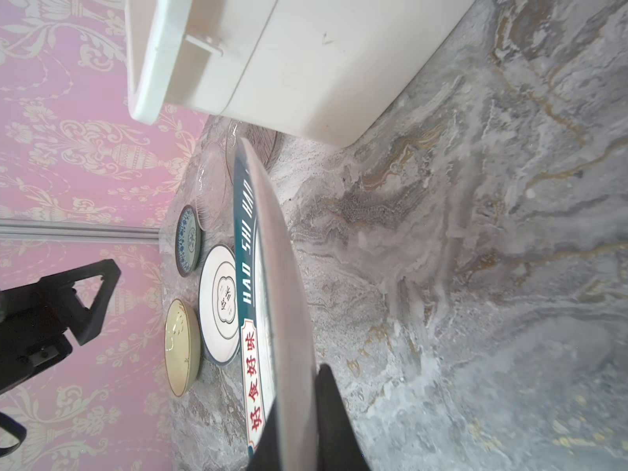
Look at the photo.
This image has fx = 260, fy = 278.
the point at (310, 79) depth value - 178 millimeters
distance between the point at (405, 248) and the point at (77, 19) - 579 millimeters
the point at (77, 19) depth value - 393 millimeters
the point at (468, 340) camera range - 181 millimeters
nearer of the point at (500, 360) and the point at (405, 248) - The point at (500, 360)
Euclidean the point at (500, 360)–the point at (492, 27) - 201 millimeters
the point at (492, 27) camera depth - 179 millimeters
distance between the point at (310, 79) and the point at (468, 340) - 194 millimeters
